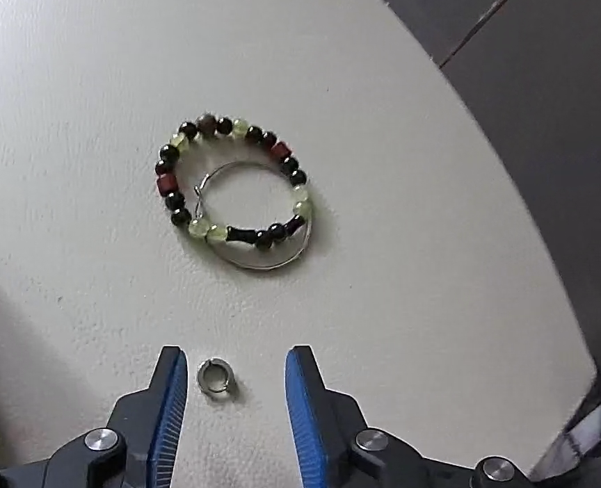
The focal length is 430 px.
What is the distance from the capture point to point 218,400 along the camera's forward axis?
141mm

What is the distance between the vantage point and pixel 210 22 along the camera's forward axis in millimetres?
204

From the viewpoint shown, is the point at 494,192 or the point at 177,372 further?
the point at 494,192

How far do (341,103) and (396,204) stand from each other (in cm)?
6.0

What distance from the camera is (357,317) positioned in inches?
6.95

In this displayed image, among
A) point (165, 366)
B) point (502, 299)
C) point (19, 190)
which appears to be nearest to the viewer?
point (165, 366)

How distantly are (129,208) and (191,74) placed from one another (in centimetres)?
7.7

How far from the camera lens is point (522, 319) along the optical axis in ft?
0.714

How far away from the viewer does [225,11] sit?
0.211 m

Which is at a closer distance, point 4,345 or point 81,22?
point 4,345

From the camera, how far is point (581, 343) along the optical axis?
9.29 inches

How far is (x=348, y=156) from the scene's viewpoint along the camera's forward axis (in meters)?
0.205

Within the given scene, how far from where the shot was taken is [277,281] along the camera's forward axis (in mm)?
167

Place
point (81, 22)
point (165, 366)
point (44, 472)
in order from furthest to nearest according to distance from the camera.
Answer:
1. point (81, 22)
2. point (165, 366)
3. point (44, 472)

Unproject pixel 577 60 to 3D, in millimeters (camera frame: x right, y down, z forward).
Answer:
(375, -235, 440)

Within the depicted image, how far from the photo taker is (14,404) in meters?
0.110

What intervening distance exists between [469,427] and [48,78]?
0.820ft

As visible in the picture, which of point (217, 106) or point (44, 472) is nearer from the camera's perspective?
point (44, 472)

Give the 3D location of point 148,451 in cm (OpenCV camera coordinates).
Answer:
(-2.9, 4.2, 7.5)

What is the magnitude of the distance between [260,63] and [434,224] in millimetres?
120

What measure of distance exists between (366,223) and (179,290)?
0.091m

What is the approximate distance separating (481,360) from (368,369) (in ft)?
0.226

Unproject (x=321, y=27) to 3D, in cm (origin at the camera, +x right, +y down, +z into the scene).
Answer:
(1.7, -13.0, 23.6)
